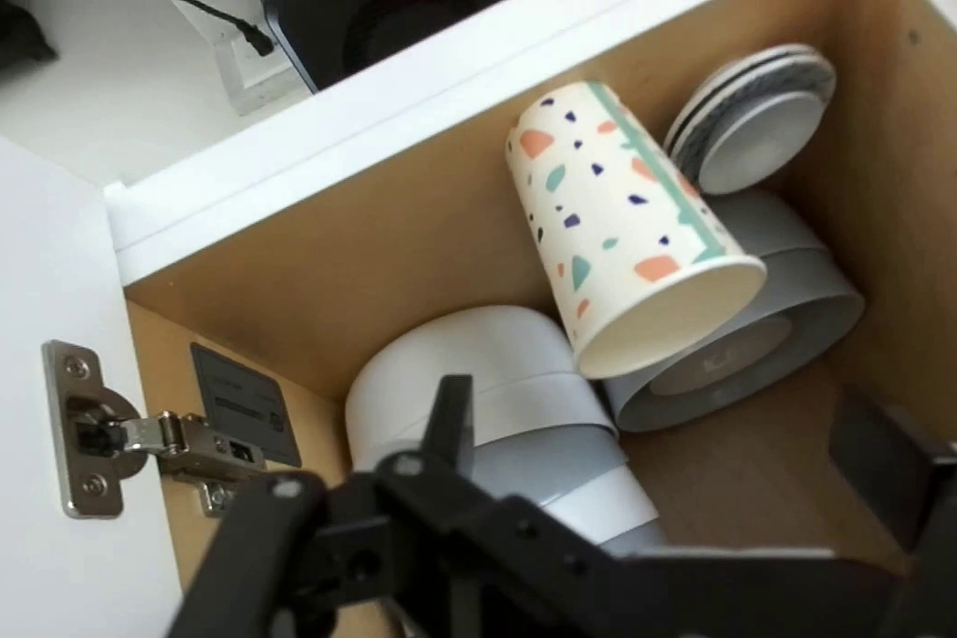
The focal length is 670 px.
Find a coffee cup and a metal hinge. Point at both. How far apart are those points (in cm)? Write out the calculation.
Coffee cup: pixel (628, 224), depth ≈ 25.5 cm
Metal hinge: pixel (157, 437), depth ≈ 25.2 cm
Difference across the image ≈ 19.5 cm
Depth difference = 25.5 - 25.2 = 0.3 cm
Total distance = √(difference across the image² + depth difference²) = √(19.5² + 0.3²) = 19.5 cm
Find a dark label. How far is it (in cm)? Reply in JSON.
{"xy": [246, 402], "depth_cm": 35.8}
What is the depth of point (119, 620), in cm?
20.7
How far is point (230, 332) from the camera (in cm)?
35.1
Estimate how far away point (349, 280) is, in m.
0.353
